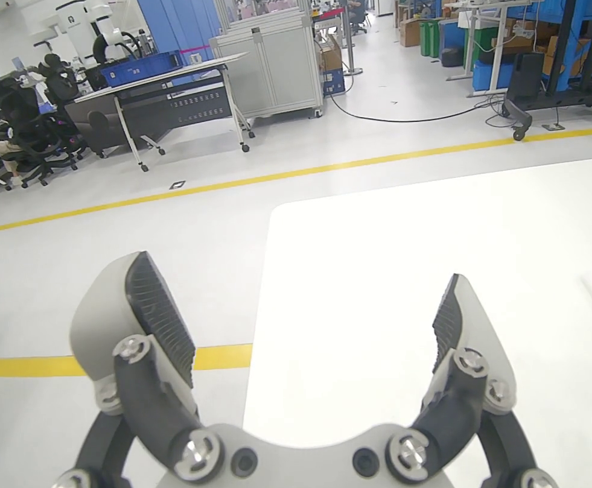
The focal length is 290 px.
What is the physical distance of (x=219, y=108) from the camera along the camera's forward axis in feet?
9.742

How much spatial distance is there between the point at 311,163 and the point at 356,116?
102.3 cm

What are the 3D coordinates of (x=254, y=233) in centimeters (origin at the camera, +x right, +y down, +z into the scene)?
(-26.2, -6.3, 185.6)

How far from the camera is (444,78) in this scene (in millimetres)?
3452

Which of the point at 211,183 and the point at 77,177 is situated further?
the point at 77,177

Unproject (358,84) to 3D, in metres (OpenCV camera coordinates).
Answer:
(0.838, -2.145, 3.954)

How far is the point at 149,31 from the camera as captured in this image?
252.64 inches

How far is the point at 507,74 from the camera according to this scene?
8.688 ft

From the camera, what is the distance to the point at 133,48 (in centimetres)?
377.3

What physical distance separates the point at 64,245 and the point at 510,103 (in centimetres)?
358.0

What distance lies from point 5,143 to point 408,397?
5034 millimetres

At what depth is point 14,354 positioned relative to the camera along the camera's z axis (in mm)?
1517

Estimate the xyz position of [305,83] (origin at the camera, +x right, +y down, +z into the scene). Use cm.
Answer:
(10.7, -175.1, 324.2)

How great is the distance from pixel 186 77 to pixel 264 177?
1.400m

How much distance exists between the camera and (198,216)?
85.39 inches

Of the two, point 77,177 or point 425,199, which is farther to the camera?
point 77,177

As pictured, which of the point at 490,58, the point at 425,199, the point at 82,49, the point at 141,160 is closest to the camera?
the point at 425,199

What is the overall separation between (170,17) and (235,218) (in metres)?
7.116

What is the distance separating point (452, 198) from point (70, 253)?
8.547ft

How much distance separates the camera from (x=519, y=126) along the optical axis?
6.945 feet

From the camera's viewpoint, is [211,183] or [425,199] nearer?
[425,199]

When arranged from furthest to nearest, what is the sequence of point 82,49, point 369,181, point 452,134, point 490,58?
1. point 82,49
2. point 490,58
3. point 452,134
4. point 369,181

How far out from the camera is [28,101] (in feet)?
11.991
